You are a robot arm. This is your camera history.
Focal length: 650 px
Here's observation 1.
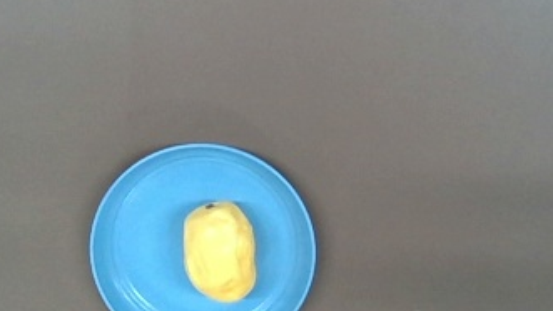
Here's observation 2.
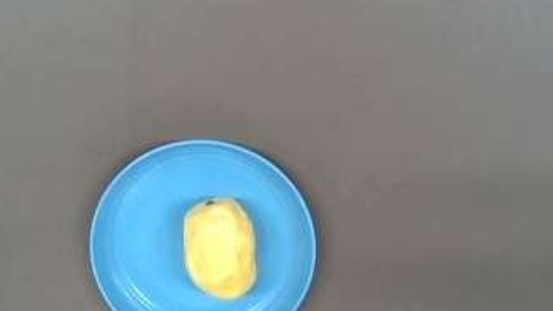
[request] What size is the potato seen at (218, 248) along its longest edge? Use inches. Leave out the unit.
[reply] 3.4
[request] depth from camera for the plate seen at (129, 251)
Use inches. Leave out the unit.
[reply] 23.1
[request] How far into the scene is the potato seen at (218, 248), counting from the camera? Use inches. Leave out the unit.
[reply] 21.3
